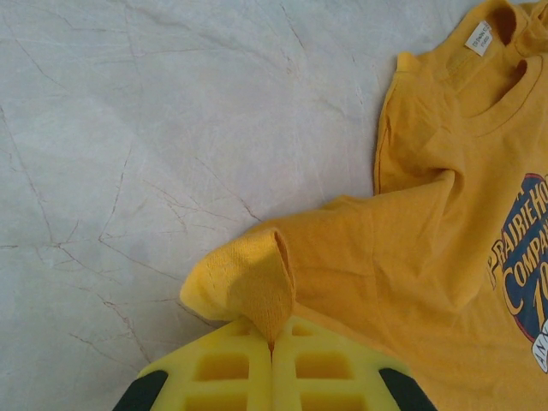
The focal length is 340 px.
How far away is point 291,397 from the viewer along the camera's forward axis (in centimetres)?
5.7

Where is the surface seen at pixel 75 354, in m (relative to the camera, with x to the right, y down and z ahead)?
(-0.069, 0.053, 0.119)

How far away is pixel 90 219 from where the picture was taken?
0.413 ft

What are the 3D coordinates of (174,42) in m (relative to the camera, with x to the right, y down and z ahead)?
(-0.043, -0.074, 0.150)

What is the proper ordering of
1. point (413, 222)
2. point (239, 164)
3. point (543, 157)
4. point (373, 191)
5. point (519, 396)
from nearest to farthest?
1. point (239, 164)
2. point (413, 222)
3. point (373, 191)
4. point (519, 396)
5. point (543, 157)

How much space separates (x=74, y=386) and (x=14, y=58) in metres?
0.119

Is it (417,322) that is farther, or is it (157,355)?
(417,322)

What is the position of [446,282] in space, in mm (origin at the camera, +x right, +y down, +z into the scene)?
(111, 47, 209)

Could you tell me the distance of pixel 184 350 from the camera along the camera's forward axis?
72 mm

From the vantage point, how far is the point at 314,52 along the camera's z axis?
0.193 metres

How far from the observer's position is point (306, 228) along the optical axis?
0.519 ft

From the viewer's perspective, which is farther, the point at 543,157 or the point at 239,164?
the point at 543,157

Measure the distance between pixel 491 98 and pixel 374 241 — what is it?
201 mm

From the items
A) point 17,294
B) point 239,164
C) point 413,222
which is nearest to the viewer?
point 17,294

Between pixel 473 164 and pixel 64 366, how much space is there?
0.275 metres

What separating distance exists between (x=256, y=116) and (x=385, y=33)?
5.07 inches

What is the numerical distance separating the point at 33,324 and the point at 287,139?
0.438 ft

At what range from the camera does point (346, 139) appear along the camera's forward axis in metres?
0.199

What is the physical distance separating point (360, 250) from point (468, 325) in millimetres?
117

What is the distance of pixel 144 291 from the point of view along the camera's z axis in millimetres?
133

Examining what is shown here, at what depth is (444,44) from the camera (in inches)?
10.37

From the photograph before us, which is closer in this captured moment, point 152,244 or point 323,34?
point 152,244

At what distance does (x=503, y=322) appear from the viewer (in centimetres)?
25.3
